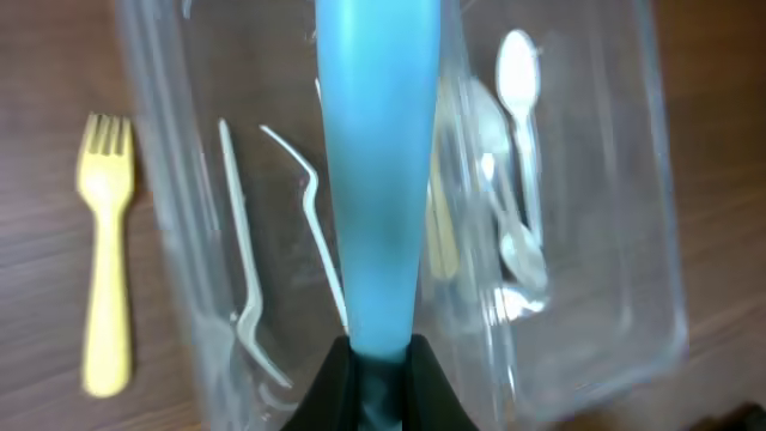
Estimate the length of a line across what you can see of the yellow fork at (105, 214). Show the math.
Actual size ≈ 16.4 cm
Edges: (105, 116), (105, 396)
Size in pixels = 396 - 116 = 280 px
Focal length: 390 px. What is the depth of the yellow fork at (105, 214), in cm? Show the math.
Distance from the camera = focal length * actual size / size in pixels = 390 * 16.4 / 280 = 22.8 cm
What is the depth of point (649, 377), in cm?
37.2
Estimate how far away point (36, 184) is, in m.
0.22
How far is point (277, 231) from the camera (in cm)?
26.0
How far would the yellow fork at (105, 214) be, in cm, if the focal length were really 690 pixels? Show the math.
Distance from the camera = focal length * actual size / size in pixels = 690 * 16.4 / 280 = 40.4 cm
